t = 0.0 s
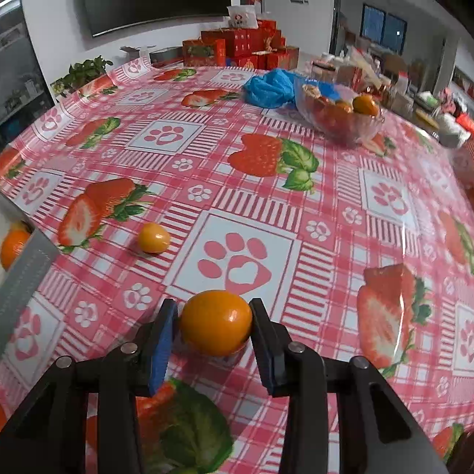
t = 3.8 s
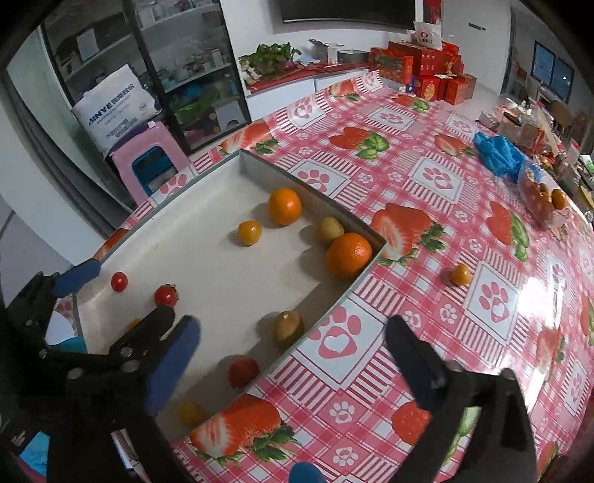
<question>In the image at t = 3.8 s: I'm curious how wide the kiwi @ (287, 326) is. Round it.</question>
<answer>About 3 centimeters.</answer>
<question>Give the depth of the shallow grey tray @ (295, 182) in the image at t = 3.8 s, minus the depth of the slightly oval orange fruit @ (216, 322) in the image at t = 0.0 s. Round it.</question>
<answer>13 centimeters.</answer>
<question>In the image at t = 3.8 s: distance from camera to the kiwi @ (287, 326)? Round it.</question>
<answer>About 16 centimeters.</answer>
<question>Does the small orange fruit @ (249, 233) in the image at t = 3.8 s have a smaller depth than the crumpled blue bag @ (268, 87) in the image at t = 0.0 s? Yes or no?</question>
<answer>Yes.</answer>
